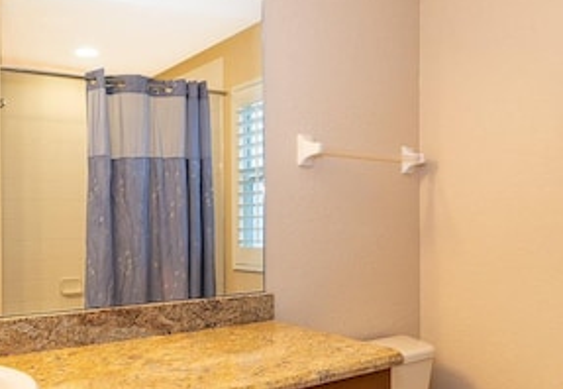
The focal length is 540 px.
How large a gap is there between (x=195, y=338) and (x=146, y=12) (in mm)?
1028

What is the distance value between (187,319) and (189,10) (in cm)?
100

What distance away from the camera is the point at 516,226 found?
7.15 feet

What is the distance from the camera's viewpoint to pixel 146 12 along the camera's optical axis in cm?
169

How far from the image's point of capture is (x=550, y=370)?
2.07 metres

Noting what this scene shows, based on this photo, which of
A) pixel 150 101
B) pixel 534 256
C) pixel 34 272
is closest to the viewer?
pixel 34 272

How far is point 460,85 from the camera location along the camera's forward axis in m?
2.38

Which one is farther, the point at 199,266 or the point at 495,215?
the point at 495,215

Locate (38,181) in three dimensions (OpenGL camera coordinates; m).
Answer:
(-0.69, 0.04, -1.44)

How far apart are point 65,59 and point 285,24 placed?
0.83 metres

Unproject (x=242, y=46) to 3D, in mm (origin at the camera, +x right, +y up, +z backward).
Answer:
(-150, 505, -1897)

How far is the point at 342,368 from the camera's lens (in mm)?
1370

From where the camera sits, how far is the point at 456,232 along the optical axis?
2359 mm

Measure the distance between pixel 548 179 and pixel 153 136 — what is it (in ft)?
4.66

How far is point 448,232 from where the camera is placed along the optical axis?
7.82 ft

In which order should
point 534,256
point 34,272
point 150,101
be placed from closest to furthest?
point 34,272
point 150,101
point 534,256

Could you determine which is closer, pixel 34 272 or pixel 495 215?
pixel 34 272

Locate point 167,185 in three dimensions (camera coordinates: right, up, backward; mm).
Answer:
(-384, 26, -1746)

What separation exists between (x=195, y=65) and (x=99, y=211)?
23.6 inches

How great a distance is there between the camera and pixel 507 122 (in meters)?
2.23

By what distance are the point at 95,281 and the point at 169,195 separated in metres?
0.39

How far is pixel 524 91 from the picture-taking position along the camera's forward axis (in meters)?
2.19
